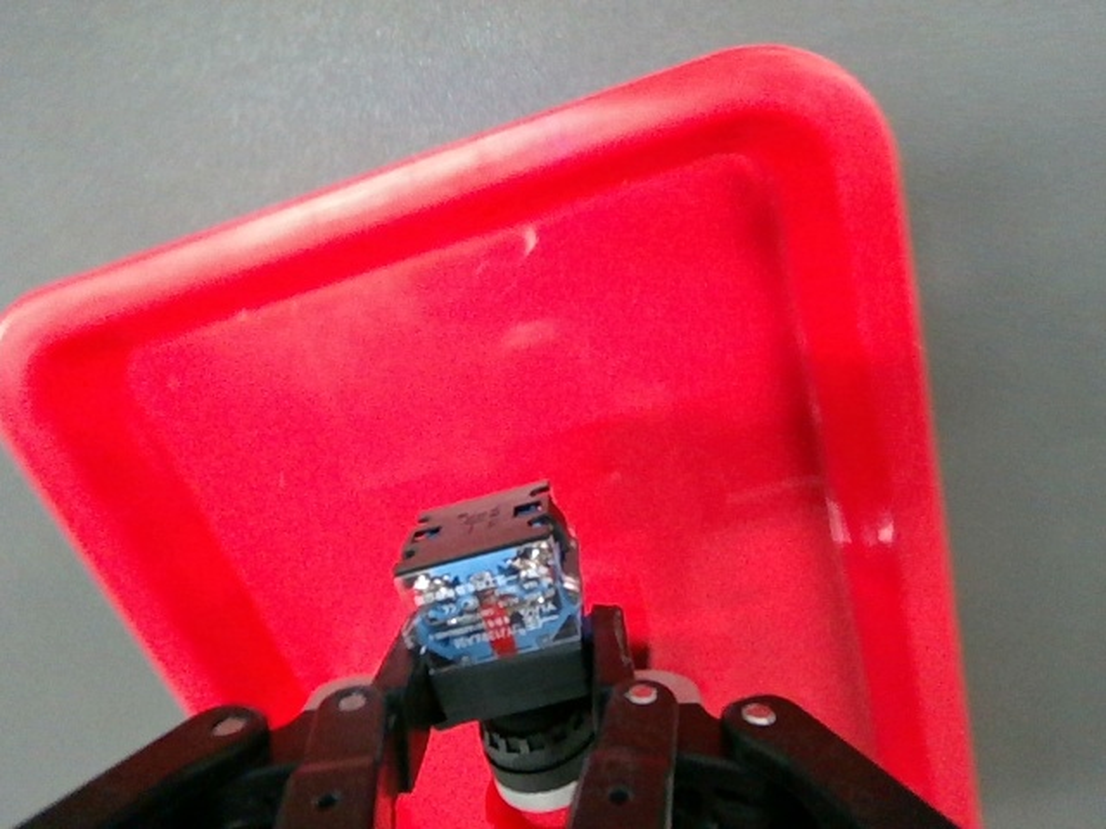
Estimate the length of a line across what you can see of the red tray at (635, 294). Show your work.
Physical span ≈ 26.8 cm
Edge pixels: (71, 535), (930, 428)
Apparent span = sqrt((930 - 71)^2 + (535 - 428)^2) = 866 px
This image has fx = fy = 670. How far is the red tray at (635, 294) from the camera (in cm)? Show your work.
Depth = focal length * physical span / apparent span = 670 * 26.8 / 866 = 20.7 cm
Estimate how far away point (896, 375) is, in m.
0.19
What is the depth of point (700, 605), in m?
0.25
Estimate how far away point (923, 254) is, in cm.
20.1
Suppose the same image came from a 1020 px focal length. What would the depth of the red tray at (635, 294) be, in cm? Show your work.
Depth = focal length * physical span / apparent span = 1020 * 26.8 / 866 = 31.6 cm
